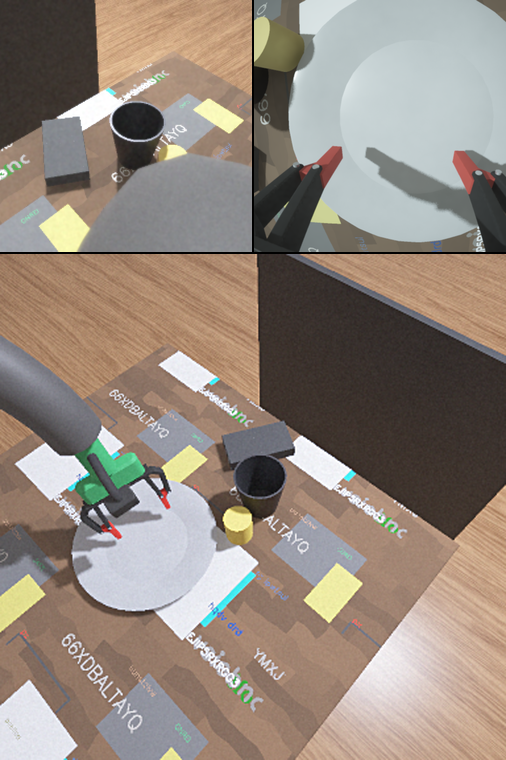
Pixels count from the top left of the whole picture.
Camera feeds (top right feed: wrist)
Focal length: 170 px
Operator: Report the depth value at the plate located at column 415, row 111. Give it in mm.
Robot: Approximately 152 mm.
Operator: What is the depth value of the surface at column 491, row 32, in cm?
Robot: Around 12 cm.
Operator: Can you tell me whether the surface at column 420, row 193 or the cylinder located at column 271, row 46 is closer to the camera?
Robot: That would be the cylinder located at column 271, row 46.
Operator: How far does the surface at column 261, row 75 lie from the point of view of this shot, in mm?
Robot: The surface at column 261, row 75 sits about 173 mm away.
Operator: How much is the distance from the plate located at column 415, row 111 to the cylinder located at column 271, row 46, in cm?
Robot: Roughly 15 cm.
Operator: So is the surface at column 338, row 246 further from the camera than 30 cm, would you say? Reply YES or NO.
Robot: NO
